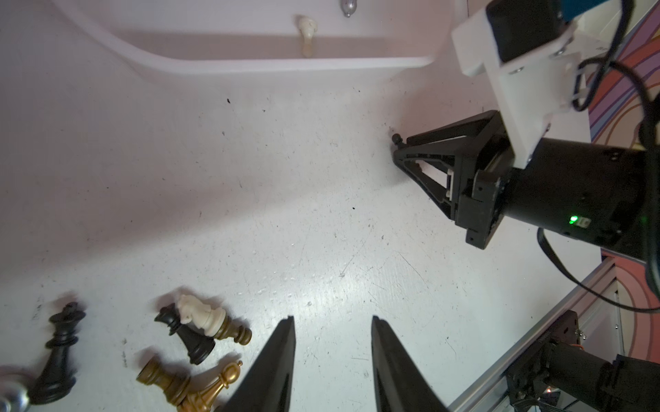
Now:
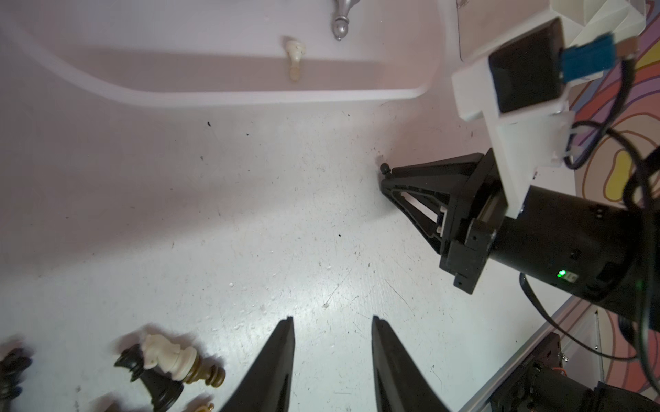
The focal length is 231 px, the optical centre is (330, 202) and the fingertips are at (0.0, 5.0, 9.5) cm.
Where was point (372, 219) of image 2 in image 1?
[385, 193]
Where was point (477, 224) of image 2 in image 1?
[482, 175]
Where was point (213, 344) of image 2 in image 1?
[239, 307]
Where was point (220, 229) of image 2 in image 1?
[242, 200]
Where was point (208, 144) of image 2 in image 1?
[228, 120]
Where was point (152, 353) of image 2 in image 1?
[186, 310]
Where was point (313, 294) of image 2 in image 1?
[330, 264]
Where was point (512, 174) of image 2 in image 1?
[516, 123]
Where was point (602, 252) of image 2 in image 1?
[615, 193]
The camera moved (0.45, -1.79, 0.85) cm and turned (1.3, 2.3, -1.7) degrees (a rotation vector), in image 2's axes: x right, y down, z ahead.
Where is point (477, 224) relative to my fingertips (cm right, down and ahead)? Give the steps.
Same point in image 1: (482, 175)
Lens distortion: small, but non-square pixels can throw off triangulation
Depth by eye ≈ 14.3 cm
Right of the camera = (x − centre x) × depth ÷ focal length = (477 − 330) × 14.3 ÷ 231 = 9.1 cm
Down from the camera = (y − centre y) × depth ÷ focal length = (224 − 202) × 14.3 ÷ 231 = 1.4 cm
Offset = (right, down, depth) − fingertips = (9.1, 1.4, 14.3) − (0.0, 5.0, 9.5) = (9.1, -3.6, 4.8) cm
Is that point where the fingertips would close? no
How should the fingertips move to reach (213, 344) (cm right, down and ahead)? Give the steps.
Same point in image 1: (239, 307)
Lens distortion: small
With the camera's turn undone = (239, 307) rotated by (-1.3, -2.3, 1.7) degrees = (224, 312)
Disparity in y = 312 − 344 = -32 px
Pixels from centre = 312 − 202 = 110 px
Depth = (focal length × move down − pixels from centre × move ahead) ÷ disparity = (231 × (-1.79) − 110 × 0.85) ÷ (-32) = (-413.49 − 93.5) ÷ (-32) = -506.99 ÷ (-32) = 15.8 cm
Right of the camera ≈ -8.1 cm
Down from the camera ≈ 9.1 cm
Offset = (right, down, depth) − fingertips = (-8.1, 9.1, 15.8) − (0.0, 5.0, 9.5) = (-8.1, 4.1, 6.3) cm
Is that point where the fingertips would close? no
